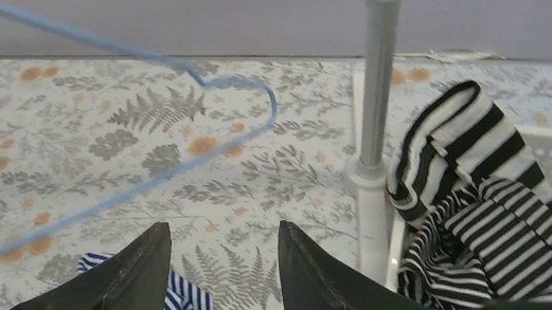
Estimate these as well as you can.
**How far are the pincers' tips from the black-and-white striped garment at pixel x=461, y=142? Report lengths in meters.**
Around 0.36 m

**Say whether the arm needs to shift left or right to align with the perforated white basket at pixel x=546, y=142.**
Right

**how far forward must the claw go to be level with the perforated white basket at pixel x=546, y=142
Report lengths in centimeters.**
Around 21 cm

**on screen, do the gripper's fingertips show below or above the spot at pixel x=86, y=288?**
Above

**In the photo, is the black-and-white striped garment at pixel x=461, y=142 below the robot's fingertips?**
No

